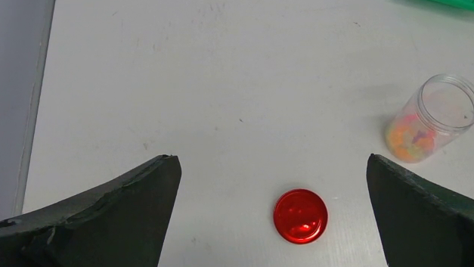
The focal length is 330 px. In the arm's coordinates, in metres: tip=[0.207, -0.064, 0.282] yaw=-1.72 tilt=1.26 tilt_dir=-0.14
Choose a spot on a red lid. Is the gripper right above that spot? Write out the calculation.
Red lid: pixel (299, 209)
Going straight down, the gripper lands at: (279, 219)
Error right in the image ≈ 0.024 m
Error up in the image ≈ 0.012 m
Image right, in the arm's axes = (cos(yaw), sin(yaw)) = (cos(-1.72), sin(-1.72)) = (-0.149, -0.989)
Image up, in the arm's axes = (-sin(yaw), cos(yaw)) = (0.989, -0.149)
Move = error right × image right + error up × image up = 0.024 × (-0.149, -0.989) + 0.012 × (0.989, -0.149) = (0.008, -0.026) m
Goal = tip + move = (0.207, -0.064) + (0.008, -0.026) = (0.215, -0.090) m
Distance to move = √(0.008² + (-0.026)²) = 0.027 m
Lined up (within 0.02 m)? 0.027 ≥ 0.02, so no
